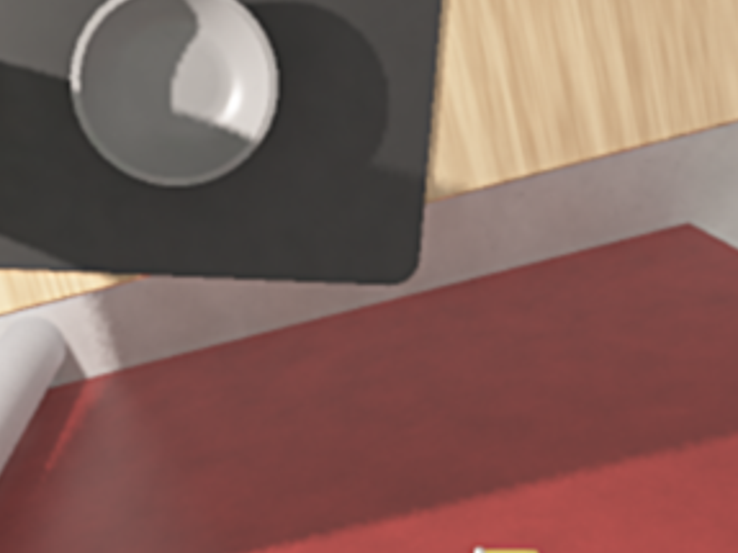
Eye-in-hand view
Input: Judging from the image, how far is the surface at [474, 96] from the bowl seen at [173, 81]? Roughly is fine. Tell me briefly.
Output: Around 13 cm, point to point.
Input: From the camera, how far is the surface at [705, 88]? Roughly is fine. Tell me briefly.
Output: The surface at [705, 88] sits about 39 cm away.
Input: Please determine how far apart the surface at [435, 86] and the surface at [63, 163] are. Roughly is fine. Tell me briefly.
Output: About 16 cm, straight-line.
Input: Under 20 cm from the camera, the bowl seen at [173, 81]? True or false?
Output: false
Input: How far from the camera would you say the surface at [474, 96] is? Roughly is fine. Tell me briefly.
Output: 38 cm or so.
